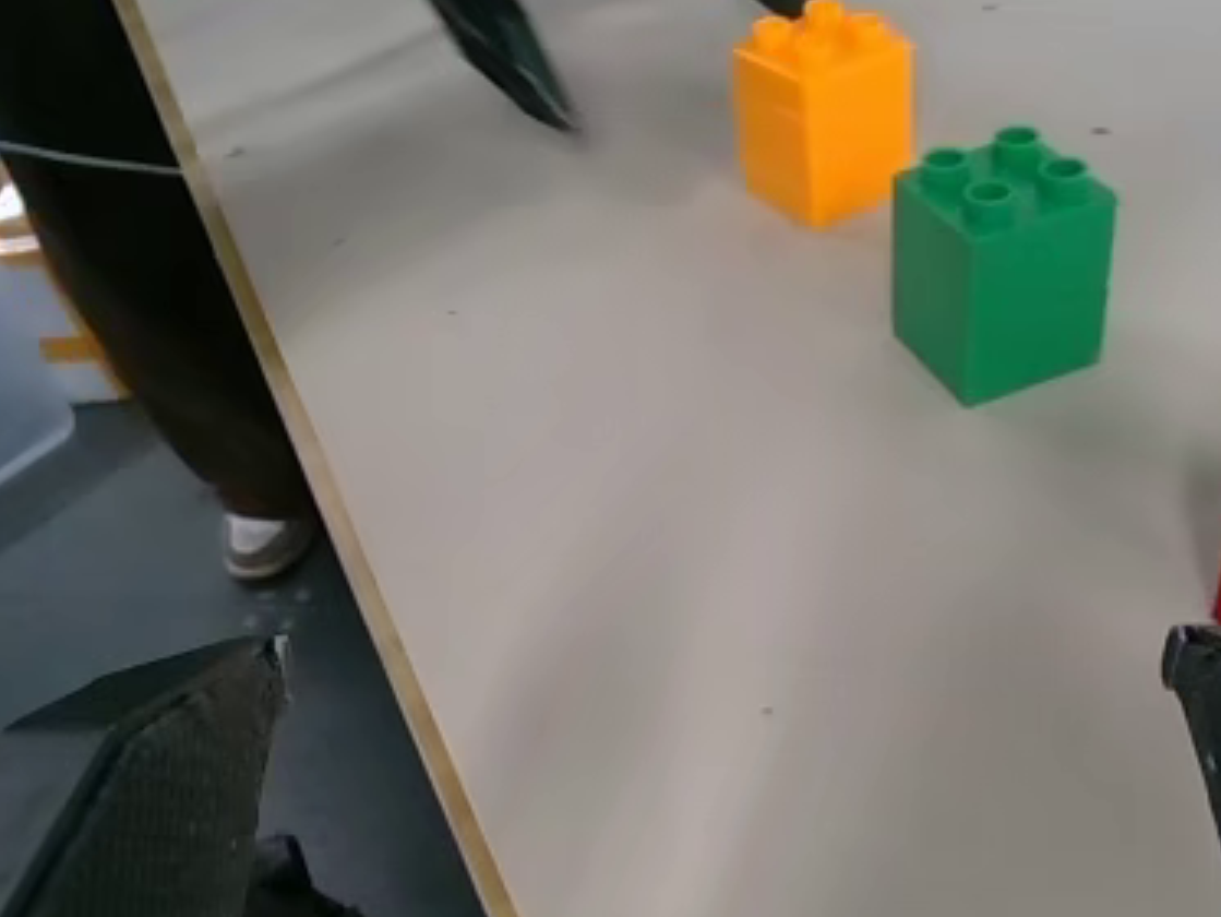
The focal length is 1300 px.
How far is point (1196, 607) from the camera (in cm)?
21.2
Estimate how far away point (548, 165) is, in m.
0.354
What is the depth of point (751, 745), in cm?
20.4
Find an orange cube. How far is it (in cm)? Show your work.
Position in the image: (820, 83)
Edge pixels: (738, 111), (911, 111)
Size in pixels = 911 - 738 = 173 px
Physical size ~ 4.2 cm
Distance = focal length * physical size / size in pixels = 1300 * 4.2 / 173 = 31.6 cm
